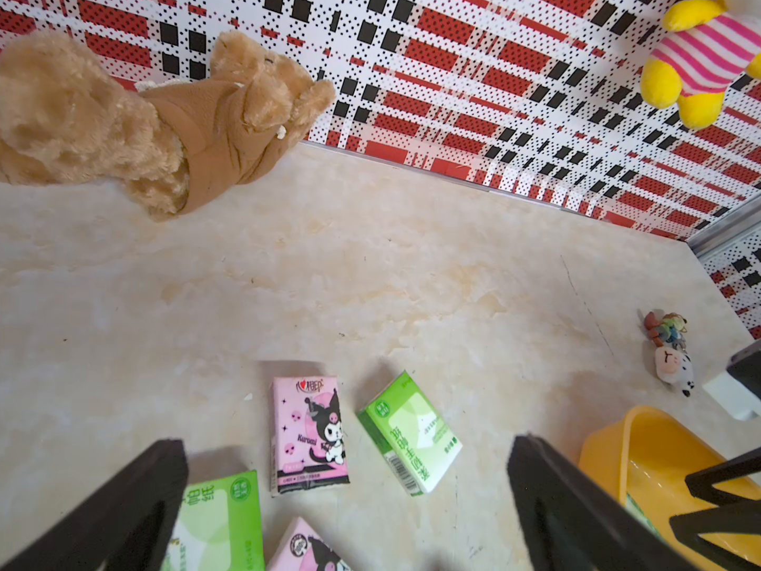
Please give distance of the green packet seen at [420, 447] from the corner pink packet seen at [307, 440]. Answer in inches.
3.6 inches
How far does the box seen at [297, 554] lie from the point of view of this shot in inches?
8.6 inches
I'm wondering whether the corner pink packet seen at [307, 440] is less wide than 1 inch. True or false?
false
